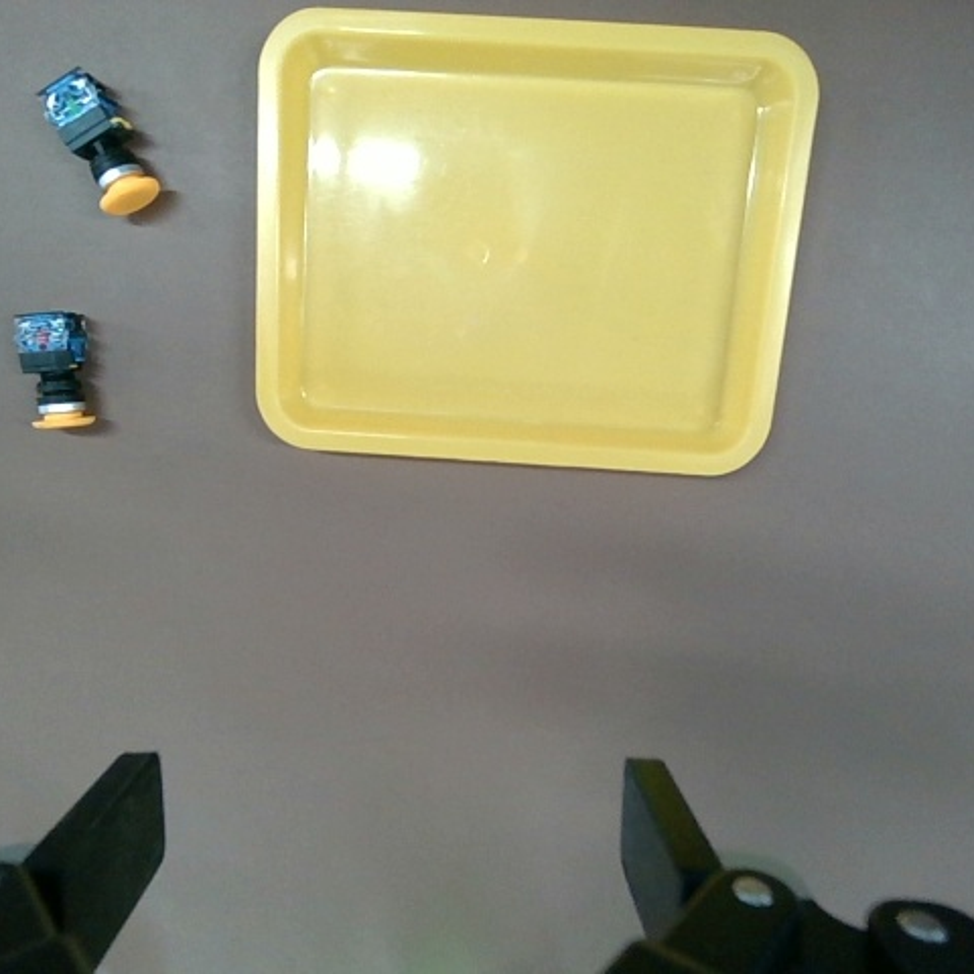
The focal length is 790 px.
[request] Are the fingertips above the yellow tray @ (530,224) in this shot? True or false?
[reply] false
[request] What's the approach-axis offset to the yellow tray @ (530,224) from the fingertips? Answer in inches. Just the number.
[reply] 14.4
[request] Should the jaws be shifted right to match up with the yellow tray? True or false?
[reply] true
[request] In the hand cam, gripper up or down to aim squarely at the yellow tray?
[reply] up
